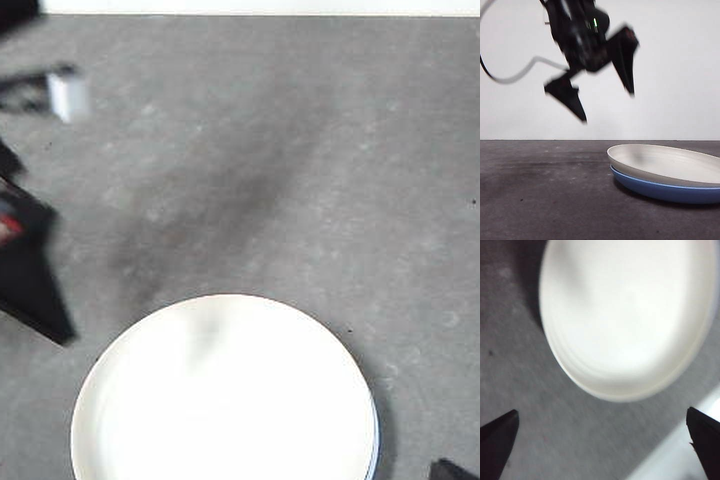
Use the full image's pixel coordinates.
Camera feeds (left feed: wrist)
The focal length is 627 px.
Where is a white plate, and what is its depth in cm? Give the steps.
Location: (225, 431)
Edges: (71, 441), (375, 431)
Size in pixels = √((375 - 71)² + (441 - 431)²) = 304 px
Physical size ≈ 20.8 cm
Distance = focal length · physical size / size in pixels = 627 · 20.8 / 304 = 42.9 cm
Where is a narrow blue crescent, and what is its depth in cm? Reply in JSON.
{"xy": [370, 477], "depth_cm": 38.7}
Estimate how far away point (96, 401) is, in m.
0.471
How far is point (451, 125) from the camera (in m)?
0.589
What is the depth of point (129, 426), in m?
0.456
